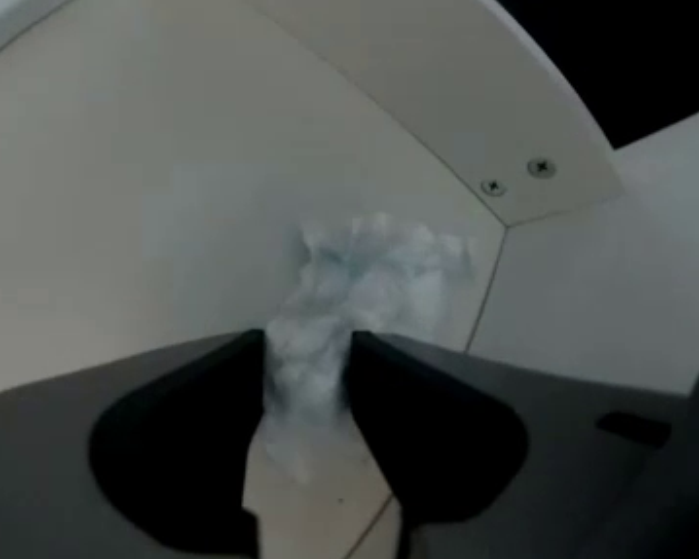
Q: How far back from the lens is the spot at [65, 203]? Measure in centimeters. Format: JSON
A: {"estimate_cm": 7.6}
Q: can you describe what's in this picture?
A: a gripper with two dark fingers is around a crumpled whitish, slightly see-through item, with pale panels meeting at a corner behind it.
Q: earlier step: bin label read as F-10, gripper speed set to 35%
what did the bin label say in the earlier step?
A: F-10
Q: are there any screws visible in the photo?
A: yes, there are two screws in the pale panel near the upper right.
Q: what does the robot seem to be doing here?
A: picking up or placing a crumpled, whitish item
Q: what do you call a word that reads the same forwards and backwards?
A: a palindrome
